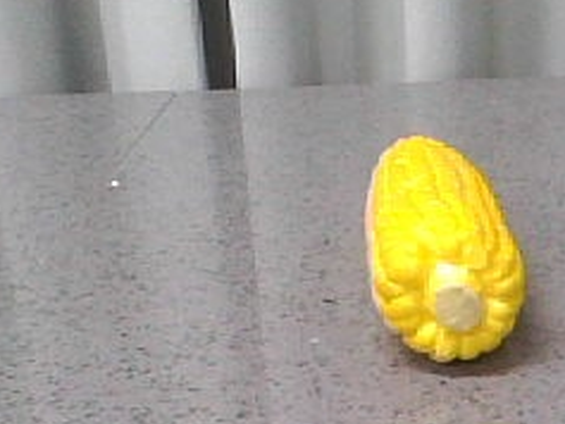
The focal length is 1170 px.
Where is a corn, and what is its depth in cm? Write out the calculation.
Location: (444, 248)
Endpoints: (367, 257), (517, 239)
Size in the image = sqrt((517 - 367)^2 + (257 - 239)^2) = 151 px
Actual size: about 4.8 cm
Distance from the camera = focal length * actual size / size in the image = 1170 * 4.8 / 151 = 37.2 cm
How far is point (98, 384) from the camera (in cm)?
37.6
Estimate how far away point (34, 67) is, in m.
0.78
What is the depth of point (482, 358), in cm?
38.1
